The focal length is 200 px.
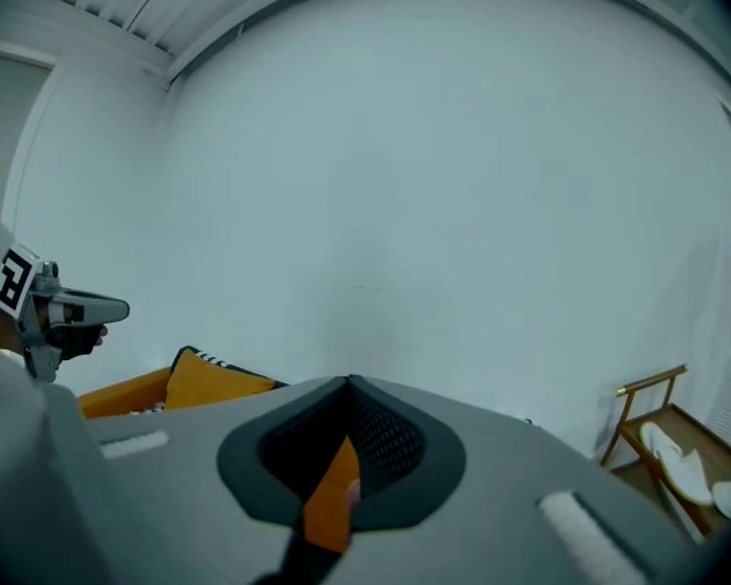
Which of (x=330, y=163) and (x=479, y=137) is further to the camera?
(x=330, y=163)

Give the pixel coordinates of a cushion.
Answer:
(210, 379)

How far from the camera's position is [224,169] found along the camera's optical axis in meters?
0.64

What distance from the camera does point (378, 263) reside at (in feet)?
1.69

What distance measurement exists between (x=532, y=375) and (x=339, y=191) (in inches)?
27.94

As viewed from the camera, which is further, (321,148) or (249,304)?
(249,304)

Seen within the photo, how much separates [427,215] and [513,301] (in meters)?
0.29

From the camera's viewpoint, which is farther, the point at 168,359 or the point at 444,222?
the point at 168,359

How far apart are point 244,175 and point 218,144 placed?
0.30 meters

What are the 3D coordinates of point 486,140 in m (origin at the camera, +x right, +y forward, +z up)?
(0.312, 0.399, 0.375)

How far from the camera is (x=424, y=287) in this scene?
19.36 inches

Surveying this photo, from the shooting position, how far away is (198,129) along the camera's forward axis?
678 mm

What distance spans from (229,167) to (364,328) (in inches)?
31.59

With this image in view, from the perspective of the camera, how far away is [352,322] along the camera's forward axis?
0.55 metres

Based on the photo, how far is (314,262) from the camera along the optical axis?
56.5 cm

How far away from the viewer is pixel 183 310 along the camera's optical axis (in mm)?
790

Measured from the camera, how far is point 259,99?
1.842 ft

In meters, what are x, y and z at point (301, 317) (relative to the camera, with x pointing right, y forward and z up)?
(-0.193, 0.598, -0.077)
